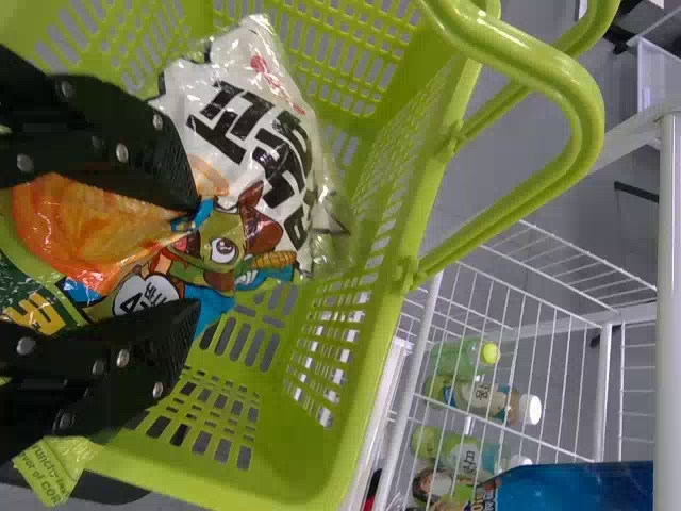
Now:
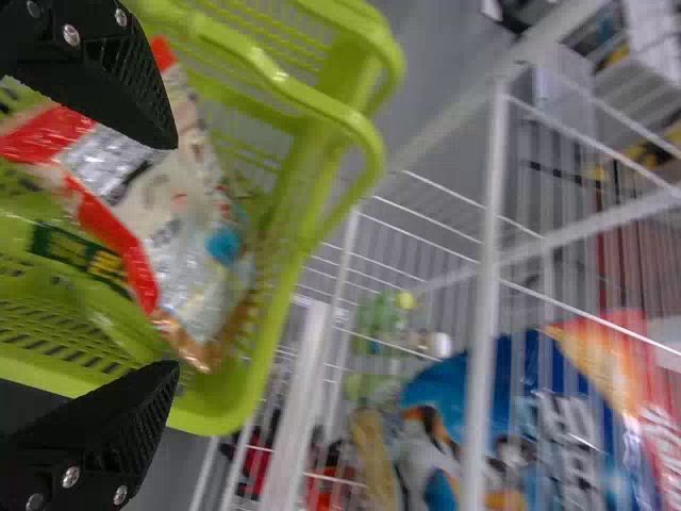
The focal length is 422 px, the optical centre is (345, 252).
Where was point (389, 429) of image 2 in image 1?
out of view
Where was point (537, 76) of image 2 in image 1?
[642, 90]
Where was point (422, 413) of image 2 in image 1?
out of view
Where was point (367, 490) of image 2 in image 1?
out of view
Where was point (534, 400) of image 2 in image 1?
out of view
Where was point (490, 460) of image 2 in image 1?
out of view
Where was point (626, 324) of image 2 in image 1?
out of view
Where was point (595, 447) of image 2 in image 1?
out of view
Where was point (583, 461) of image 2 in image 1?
out of view
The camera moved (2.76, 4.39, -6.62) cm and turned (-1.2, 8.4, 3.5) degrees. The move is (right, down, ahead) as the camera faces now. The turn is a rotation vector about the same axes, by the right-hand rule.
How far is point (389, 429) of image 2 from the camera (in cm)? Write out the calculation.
In image 1: out of view, so can't triangulate
Depth ≈ 43.2 cm
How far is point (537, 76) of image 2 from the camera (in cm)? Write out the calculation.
In image 1: (642, 90)
Lens distortion: small
Without the rotation = (642, 90) rotated by (1.2, -8.4, -3.5) degrees = (550, 79)
Shift in x = 550 - 537 = 13 px
Pixels from centre = 550 - 345 = 205 px
Depth = (focal length × move right - pixels from centre × move ahead) / shift = (422 × 2.76 - 205 × (-6.62)) / 13 = (1164.72 - (-1357.1)) / 13 = 2521.82 / 13 = 194.0 cm
